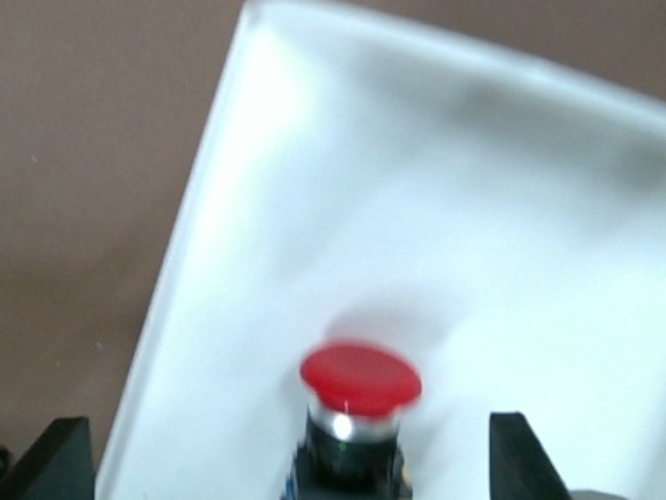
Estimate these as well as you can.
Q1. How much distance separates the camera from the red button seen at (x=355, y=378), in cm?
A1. 20.4 cm

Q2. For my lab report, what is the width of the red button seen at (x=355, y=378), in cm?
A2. 3.6 cm

